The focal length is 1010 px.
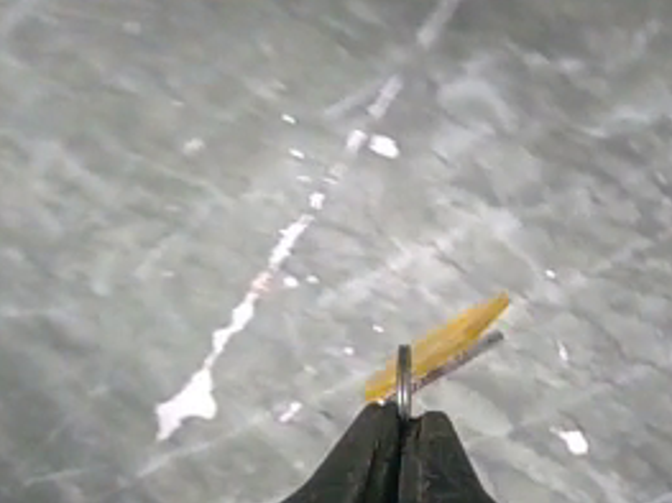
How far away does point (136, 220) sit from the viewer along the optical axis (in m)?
0.38

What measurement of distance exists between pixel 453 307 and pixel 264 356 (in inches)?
3.06

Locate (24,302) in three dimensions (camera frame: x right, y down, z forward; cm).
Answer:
(-12.4, 2.1, 41.7)

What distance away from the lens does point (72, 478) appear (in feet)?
1.39

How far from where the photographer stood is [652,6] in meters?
0.28

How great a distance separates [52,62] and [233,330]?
4.74 inches

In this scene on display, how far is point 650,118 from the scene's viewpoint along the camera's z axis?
28.2 cm

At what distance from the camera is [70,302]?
0.41 metres

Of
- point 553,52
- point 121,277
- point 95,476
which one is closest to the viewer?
point 553,52

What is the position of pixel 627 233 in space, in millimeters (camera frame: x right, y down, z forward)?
(86, -5, 291)

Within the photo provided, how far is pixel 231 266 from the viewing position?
0.36 meters

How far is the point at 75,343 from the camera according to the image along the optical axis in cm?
40.8

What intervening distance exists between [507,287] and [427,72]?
7.1cm

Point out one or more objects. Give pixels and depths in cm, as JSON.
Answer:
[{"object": "yellow-tagged key", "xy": [440, 348], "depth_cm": 32.4}]

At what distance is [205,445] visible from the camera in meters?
0.39

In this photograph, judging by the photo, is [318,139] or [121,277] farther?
[121,277]

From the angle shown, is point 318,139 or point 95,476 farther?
point 95,476

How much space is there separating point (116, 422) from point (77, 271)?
2.41 inches
